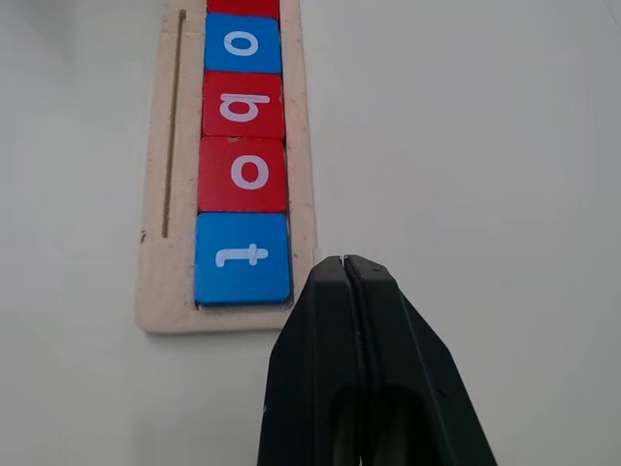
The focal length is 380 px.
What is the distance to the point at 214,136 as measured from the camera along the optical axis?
0.507 ft

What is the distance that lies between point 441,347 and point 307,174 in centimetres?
10.3

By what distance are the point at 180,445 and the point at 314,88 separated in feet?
0.49

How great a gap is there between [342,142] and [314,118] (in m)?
0.02

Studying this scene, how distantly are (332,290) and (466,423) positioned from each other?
3.1 cm

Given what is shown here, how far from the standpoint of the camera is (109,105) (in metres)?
0.16

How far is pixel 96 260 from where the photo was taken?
13.8cm

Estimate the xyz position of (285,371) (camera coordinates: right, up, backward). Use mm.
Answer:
(-3, -23, -64)

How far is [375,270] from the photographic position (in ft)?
0.27

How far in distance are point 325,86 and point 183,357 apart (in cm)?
12.9

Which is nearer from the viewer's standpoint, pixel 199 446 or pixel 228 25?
pixel 199 446

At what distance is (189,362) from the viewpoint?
0.430 feet

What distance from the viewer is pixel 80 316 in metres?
0.13

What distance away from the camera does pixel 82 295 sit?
0.13 meters

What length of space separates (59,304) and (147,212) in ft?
0.14

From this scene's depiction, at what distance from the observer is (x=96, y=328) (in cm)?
13.1

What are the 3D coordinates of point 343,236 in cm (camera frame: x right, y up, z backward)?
(1.6, -0.2, -15.6)

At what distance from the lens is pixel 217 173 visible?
148 mm

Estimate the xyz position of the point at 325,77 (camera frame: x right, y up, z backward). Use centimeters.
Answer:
(0.9, 7.2, -17.6)
